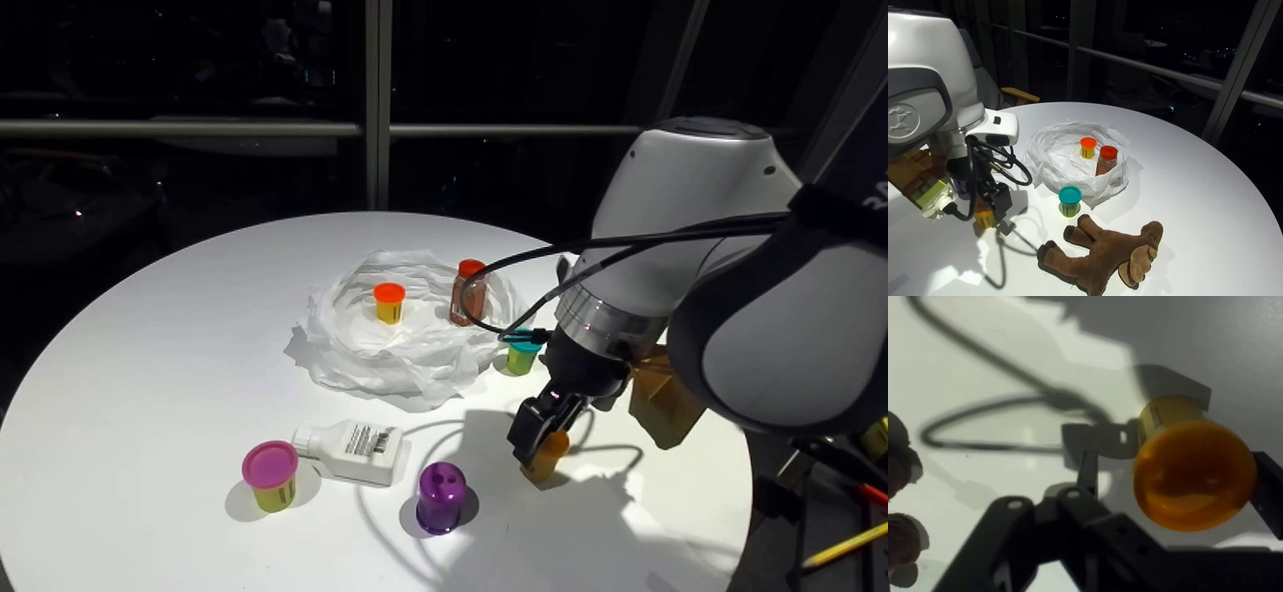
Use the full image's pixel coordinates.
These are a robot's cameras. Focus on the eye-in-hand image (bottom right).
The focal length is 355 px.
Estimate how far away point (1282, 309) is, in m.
0.17
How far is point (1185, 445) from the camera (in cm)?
14.3
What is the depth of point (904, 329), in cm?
17.0
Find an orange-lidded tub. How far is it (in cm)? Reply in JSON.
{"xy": [1194, 476], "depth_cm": 14.7}
